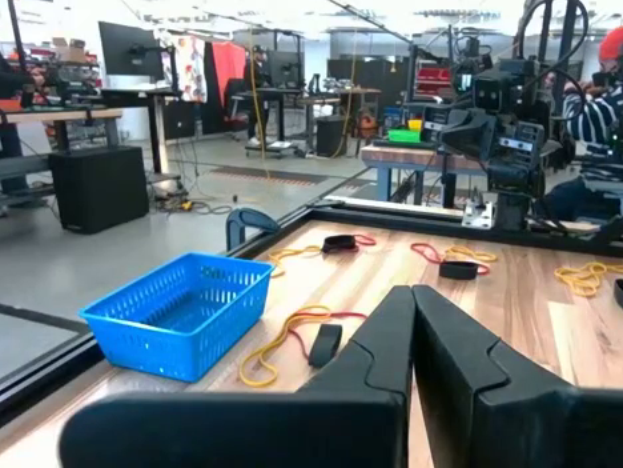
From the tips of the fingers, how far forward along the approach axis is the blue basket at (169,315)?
11.7 inches
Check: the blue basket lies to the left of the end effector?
yes
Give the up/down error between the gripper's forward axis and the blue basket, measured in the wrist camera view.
7.2 inches down
